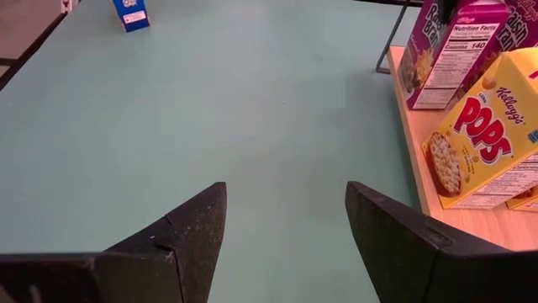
Projected onto the approach axis, the distance from the fingertips to the box located at (481, 146) comes to 0.100 m.
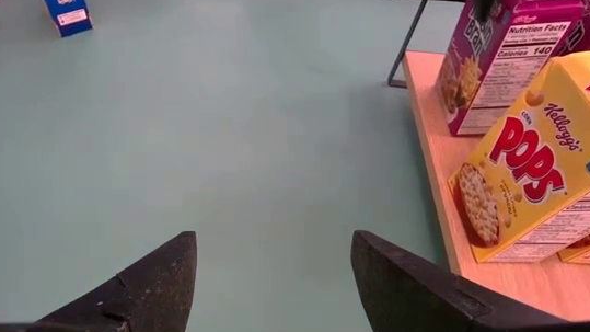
Projected onto the approach axis, the distance from the fingertips to the pink cereal box located at (583, 39) comes to 0.177 m.
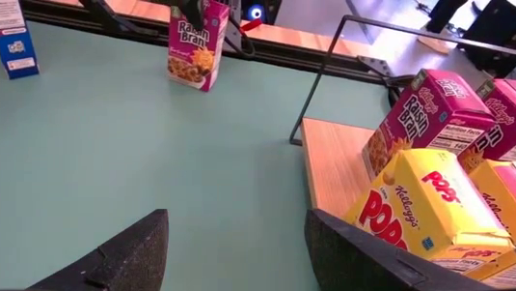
Projected onto the approach axis, the distance from the fingertips to the pink cereal box located at (194, 46) comes to 0.387 m.
